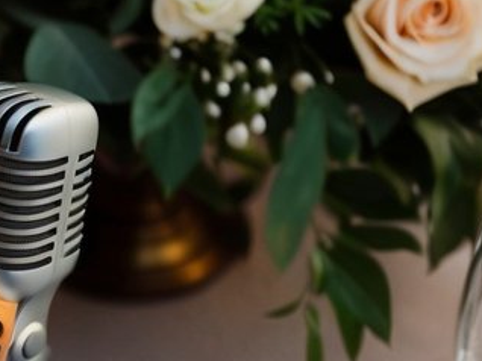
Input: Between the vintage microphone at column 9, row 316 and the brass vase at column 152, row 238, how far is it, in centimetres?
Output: 14.7 cm
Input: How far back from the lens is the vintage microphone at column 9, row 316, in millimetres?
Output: 769 mm
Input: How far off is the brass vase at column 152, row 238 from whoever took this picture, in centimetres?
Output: 90.4 cm
